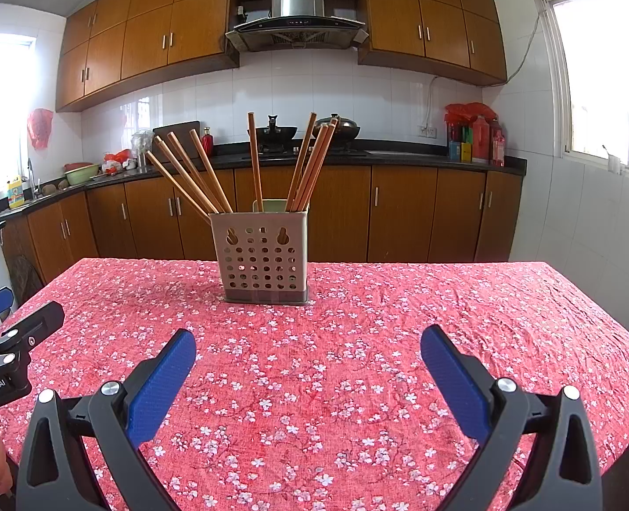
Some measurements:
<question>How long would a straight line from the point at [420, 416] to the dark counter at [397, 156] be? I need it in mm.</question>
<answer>about 1536 mm</answer>
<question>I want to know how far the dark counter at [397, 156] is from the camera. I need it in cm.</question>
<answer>about 149.7 cm</answer>
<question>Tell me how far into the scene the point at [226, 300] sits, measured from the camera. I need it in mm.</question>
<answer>about 399 mm</answer>
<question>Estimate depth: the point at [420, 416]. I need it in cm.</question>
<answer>about 21.2 cm</answer>
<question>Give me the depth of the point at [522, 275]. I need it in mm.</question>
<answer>about 463 mm</answer>
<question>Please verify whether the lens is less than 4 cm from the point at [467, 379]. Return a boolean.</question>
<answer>false</answer>
